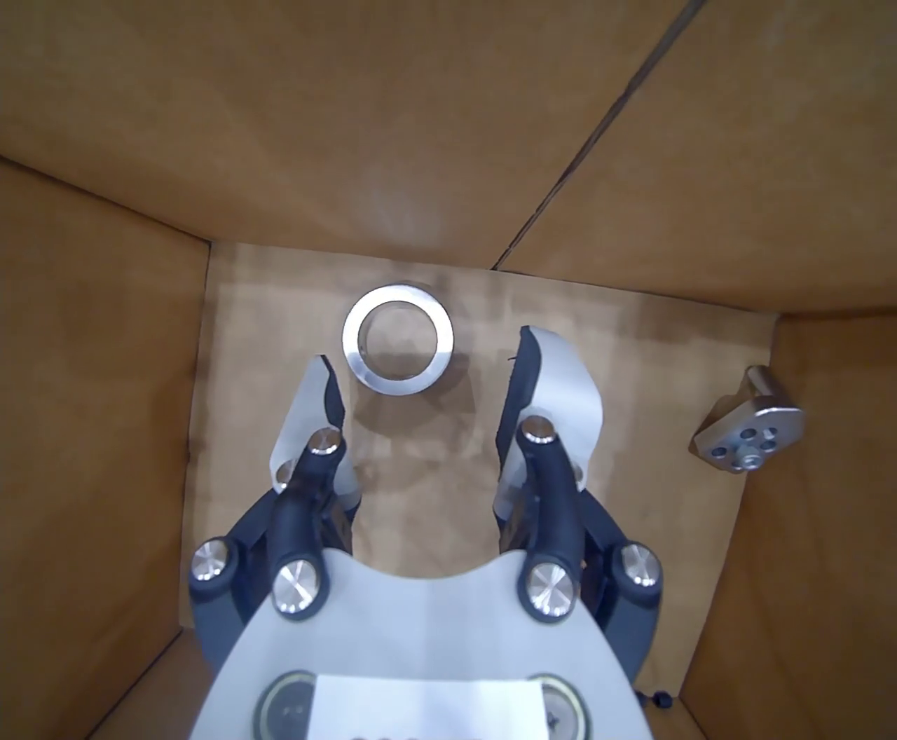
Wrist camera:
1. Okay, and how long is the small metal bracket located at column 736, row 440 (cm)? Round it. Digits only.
5
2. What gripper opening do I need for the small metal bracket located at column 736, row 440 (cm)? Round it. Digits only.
3
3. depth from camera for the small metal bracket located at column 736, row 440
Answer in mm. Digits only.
140
